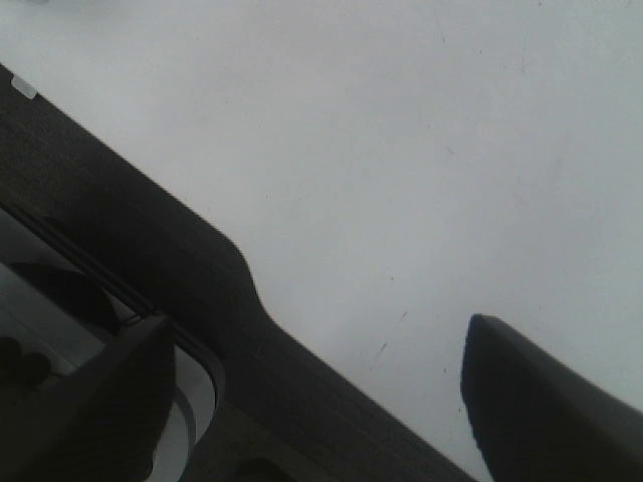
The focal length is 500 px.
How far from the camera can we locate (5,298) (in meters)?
0.71

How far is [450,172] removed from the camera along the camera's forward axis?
0.34 m

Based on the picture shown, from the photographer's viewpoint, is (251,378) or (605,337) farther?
(251,378)

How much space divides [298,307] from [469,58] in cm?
20.7

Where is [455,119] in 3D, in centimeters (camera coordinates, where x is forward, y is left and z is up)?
(34.4, -9.2, 7.0)

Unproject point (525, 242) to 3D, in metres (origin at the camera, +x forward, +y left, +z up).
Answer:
(0.335, -0.136, -0.014)

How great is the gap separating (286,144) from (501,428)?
0.844 feet

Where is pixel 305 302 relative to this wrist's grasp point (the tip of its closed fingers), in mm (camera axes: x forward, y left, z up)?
(201, 10, -21)

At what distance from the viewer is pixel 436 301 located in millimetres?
326

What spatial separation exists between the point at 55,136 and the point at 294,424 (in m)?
0.77

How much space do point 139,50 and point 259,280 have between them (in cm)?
17.3

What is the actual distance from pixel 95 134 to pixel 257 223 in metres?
0.12

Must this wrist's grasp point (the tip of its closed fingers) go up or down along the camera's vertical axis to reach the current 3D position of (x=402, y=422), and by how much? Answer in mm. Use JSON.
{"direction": "down", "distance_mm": 94}

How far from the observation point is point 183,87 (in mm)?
335

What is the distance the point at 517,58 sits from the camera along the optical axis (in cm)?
35.3

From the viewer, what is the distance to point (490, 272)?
0.33m

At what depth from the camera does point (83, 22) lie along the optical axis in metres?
0.34

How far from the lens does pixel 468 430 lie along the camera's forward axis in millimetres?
317

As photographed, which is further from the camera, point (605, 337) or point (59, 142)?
point (59, 142)

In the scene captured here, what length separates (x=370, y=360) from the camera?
1.047ft

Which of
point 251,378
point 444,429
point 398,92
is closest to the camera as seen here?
point 444,429

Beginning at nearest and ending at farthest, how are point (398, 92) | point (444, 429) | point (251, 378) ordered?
1. point (444, 429)
2. point (398, 92)
3. point (251, 378)

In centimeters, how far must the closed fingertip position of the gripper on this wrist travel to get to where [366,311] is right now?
20.6

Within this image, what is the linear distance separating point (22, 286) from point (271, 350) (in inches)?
18.63

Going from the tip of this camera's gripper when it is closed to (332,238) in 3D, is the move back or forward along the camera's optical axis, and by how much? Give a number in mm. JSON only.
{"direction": "forward", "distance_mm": 207}

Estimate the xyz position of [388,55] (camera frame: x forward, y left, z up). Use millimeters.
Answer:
(347, -46, 115)

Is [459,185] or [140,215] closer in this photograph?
[459,185]
